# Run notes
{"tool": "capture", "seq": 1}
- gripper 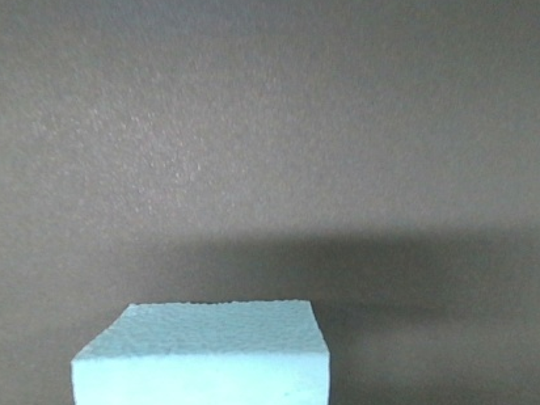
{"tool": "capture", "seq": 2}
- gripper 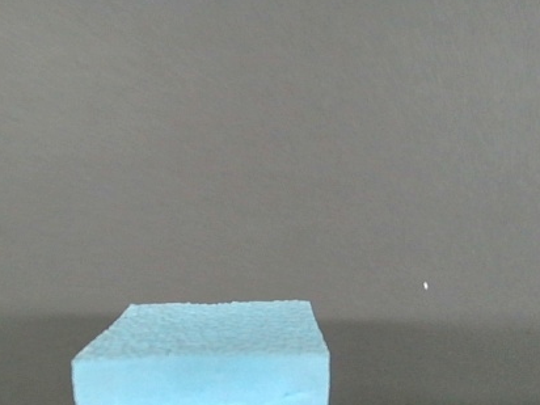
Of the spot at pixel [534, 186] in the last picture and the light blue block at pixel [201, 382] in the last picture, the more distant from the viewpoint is the spot at pixel [534, 186] in the last picture.
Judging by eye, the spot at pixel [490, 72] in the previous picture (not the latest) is 167 millimetres from the camera.
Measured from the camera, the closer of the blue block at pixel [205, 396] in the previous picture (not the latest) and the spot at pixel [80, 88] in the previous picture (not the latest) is the blue block at pixel [205, 396] in the previous picture (not the latest).
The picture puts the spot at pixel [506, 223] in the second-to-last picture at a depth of 166 millimetres.
